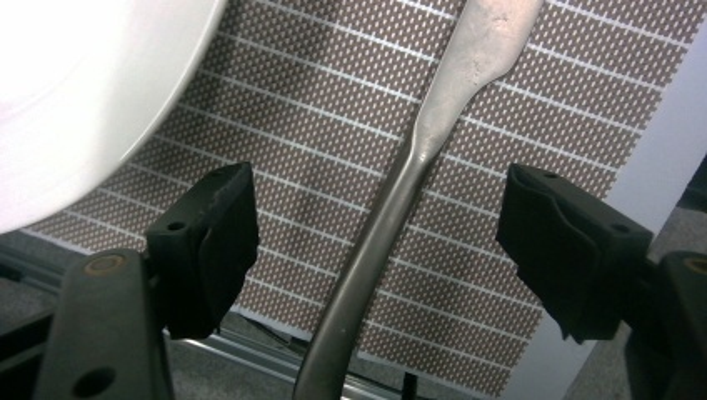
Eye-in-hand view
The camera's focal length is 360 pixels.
From where the camera stands, is the spot at pixel (50, 237) or the spot at pixel (586, 185) closer?
Going with the spot at pixel (586, 185).
How much distance lies between the knife at (392, 207) and the striped mat at (536, 109), point to point? (in millimetres)
Somewhere around 56 millimeters.
Out of the spot at pixel (486, 357) and the spot at pixel (441, 104), which one is the farther away?
The more distant is the spot at pixel (486, 357).
What's the spatial distance between the spot at pixel (77, 164) and the spot at pixel (586, 185)? (in millimetres)
Just about 156 millimeters.
What distance separates the striped mat at (536, 109) from the camera? (in millimetres)
116 millimeters or so.
